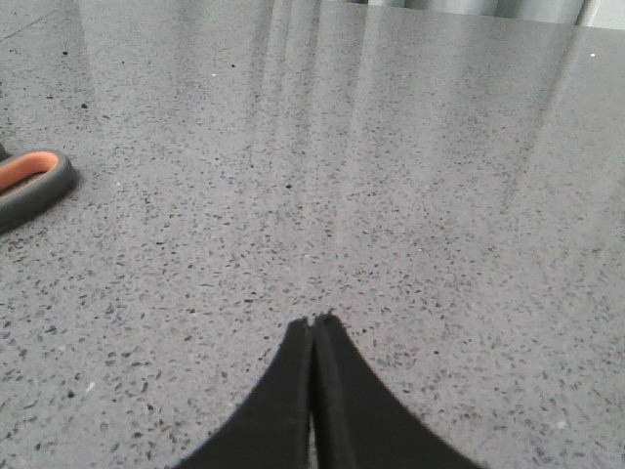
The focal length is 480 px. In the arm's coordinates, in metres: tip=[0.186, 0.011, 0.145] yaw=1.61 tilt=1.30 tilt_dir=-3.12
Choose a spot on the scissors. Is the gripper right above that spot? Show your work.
Scissors: pixel (46, 180)
Spot straight below the gripper: (312, 439)
Offset right in the image ≈ -0.117 m
Offset up in the image ≈ 0.111 m
Image right, in the arm's axes = (cos(yaw), sin(yaw)) = (cos(1.61), sin(1.61)) = (-0.039, 0.999)
Image up, in the arm's axes = (-sin(yaw), cos(yaw)) = (-0.999, -0.039)
Move = offset right × image right + offset up × image up = -0.117 × (-0.039, 0.999) + 0.111 × (-0.999, -0.039) = (-0.106, -0.121) m
New position = tip + move = (0.186, 0.011) + (-0.106, -0.121) = (0.080, -0.110) m
Length of the move = √((-0.106)² + (-0.121)²) = 0.161 m
Lined up (within 0.02 m)? 0.161 ≥ 0.02, so no
